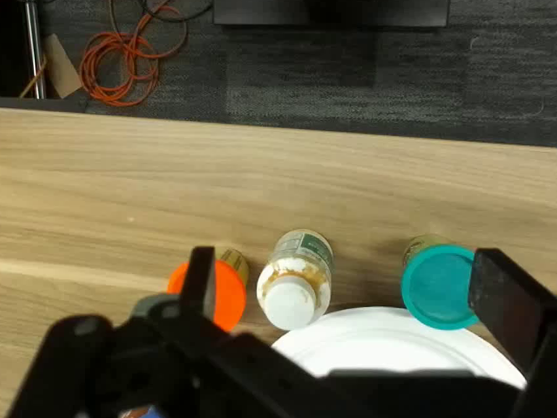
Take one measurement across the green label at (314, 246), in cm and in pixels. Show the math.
True size ≈ 2.4 cm
Edge pixels: (302, 237), (332, 260)
Apparent size = √((332 − 302)² + (260 − 237)²) = 38 px
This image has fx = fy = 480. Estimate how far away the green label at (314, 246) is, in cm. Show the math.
Distance from the camera = focal length × true size ÷ apparent size = 480 × 2.4 ÷ 38 = 30.3 cm
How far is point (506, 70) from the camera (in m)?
1.268
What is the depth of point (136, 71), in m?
1.446
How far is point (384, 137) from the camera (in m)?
0.320
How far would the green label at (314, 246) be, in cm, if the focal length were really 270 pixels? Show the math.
Distance from the camera = focal length × true size ÷ apparent size = 270 × 2.4 ÷ 38 = 17.1 cm
